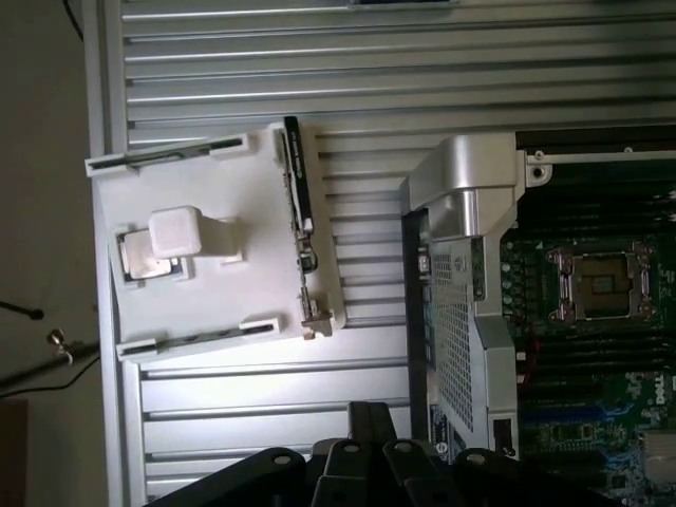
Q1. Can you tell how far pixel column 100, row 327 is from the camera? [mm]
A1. 395 mm

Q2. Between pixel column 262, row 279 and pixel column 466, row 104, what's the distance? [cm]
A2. 26 cm

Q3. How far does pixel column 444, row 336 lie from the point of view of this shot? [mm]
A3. 316 mm

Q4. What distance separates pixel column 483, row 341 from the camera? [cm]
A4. 23 cm

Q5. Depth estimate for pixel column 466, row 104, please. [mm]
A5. 396 mm

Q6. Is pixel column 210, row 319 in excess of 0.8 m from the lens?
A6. no

